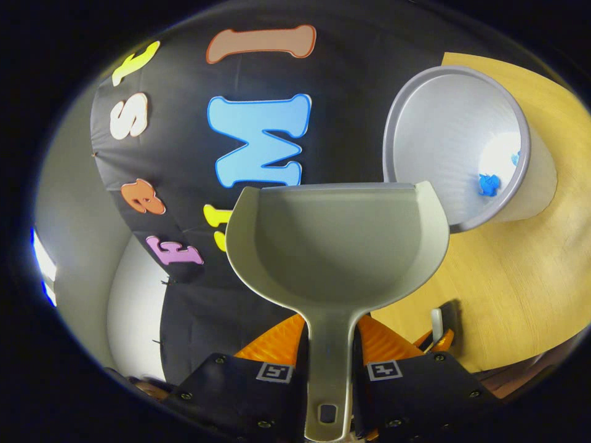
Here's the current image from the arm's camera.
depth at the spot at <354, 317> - 104 millimetres
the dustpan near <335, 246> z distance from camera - 160 millimetres
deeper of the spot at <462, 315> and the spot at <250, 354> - The spot at <462, 315>
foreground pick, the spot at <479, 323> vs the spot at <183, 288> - The spot at <479, 323>
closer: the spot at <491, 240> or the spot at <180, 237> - The spot at <491, 240>
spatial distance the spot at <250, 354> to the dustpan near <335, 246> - 114 millimetres
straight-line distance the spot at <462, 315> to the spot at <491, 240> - 222 millimetres
